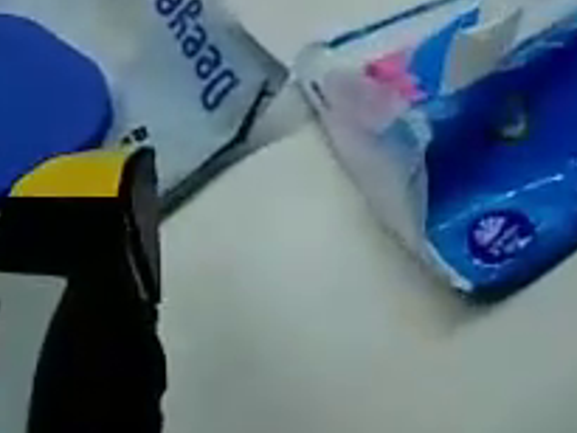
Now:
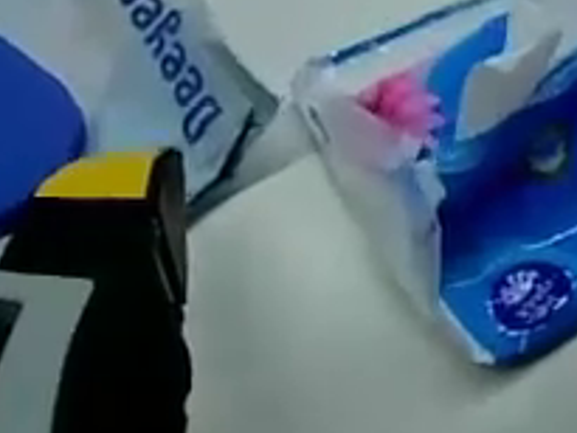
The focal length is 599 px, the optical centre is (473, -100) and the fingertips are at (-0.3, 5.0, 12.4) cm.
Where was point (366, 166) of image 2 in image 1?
[359, 130]
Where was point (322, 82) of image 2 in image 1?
[322, 61]
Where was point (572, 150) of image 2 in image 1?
[532, 119]
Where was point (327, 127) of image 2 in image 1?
[328, 97]
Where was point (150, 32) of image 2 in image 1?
[173, 17]
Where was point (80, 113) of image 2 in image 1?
[107, 87]
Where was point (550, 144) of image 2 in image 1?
[513, 114]
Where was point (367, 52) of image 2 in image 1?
[358, 38]
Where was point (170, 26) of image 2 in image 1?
[191, 12]
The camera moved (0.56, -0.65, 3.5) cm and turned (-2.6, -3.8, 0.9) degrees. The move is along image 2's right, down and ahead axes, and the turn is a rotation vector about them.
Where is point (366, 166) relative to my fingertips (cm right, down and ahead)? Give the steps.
Same point in image 1: (359, 130)
Lens distortion: too large to triangulate
Depth by eye ≈ 13.9 cm
Right of the camera ≈ -2.7 cm
Down from the camera ≈ 6.7 cm
From the fingertips = (right, down, depth) - fingertips = (-2.7, 6.7, 13.9) - (-0.3, 5.0, 12.4) = (-2.4, 1.7, 1.5) cm
Is that point where the fingertips would close? maybe
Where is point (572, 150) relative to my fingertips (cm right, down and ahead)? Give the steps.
Same point in image 1: (532, 119)
Lens distortion: too large to triangulate
Depth by eye ≈ 15.8 cm
Right of the camera ≈ 2.8 cm
Down from the camera ≈ 7.1 cm
From the fingertips = (right, down, depth) - fingertips = (2.8, 7.1, 15.8) - (-0.3, 5.0, 12.4) = (3.1, 2.1, 3.4) cm
Is that point where the fingertips would close? no
